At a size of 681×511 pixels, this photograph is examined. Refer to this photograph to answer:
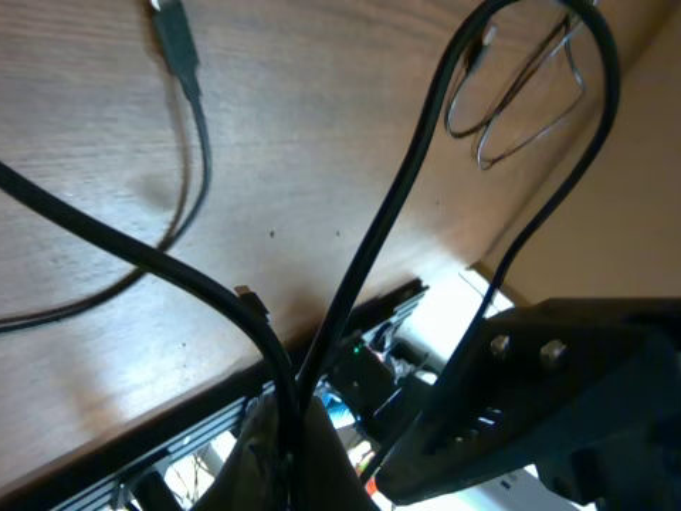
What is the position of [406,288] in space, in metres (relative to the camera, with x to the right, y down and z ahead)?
(0.089, 0.046, 0.644)

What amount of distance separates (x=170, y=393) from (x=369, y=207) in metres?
0.217

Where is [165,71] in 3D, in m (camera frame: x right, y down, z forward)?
(-0.067, -0.070, 0.170)

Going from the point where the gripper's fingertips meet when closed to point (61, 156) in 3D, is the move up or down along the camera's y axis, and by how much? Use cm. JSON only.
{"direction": "up", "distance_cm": 7.0}

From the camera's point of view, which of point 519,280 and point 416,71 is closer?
point 416,71

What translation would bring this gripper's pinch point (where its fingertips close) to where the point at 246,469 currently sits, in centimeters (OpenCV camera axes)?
(-0.4, -0.4, -3.2)

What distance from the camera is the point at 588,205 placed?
83.2 cm

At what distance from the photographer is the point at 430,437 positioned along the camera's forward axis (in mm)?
139

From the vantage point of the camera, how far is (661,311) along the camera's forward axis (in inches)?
5.55

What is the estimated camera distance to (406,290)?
2.125 feet

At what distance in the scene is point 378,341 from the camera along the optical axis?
1.892 feet

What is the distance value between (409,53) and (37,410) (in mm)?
300

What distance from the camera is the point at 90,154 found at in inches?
6.64

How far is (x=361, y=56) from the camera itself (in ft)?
0.820

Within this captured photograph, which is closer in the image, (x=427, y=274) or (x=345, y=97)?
(x=345, y=97)

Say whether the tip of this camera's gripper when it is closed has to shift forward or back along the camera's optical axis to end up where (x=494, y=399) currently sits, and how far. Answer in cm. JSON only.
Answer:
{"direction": "forward", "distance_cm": 6.0}

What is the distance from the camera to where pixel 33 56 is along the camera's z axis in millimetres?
133

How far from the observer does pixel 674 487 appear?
140 mm

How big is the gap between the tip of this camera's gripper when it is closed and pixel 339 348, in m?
0.434

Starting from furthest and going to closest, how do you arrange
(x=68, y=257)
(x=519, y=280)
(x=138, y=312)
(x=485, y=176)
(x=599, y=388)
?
1. (x=519, y=280)
2. (x=485, y=176)
3. (x=138, y=312)
4. (x=68, y=257)
5. (x=599, y=388)

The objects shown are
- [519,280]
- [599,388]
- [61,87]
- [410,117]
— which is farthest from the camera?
[519,280]

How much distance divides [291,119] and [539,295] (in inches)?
31.03

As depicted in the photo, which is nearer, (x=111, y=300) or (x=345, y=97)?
(x=111, y=300)

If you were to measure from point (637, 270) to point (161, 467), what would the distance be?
797 millimetres

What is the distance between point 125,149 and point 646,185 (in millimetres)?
833

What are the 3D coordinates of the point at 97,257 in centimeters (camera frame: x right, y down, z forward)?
(-11.3, 0.1, 20.4)

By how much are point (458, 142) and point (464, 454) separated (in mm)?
357
